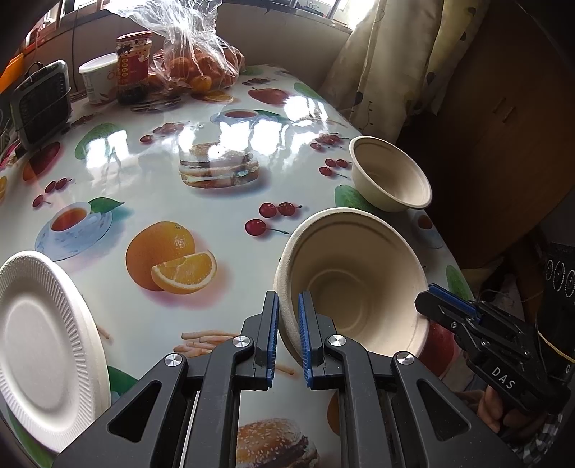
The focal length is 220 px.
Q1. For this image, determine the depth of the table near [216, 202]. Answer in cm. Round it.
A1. Roughly 21cm.

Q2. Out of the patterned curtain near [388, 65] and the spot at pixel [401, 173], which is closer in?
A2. the spot at pixel [401, 173]

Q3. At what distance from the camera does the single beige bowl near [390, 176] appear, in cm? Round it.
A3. Close to 30cm.

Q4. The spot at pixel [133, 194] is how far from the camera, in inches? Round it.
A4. It's 7in away.

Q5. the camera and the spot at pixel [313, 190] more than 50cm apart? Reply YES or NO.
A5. NO

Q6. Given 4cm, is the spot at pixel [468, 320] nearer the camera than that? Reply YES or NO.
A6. NO

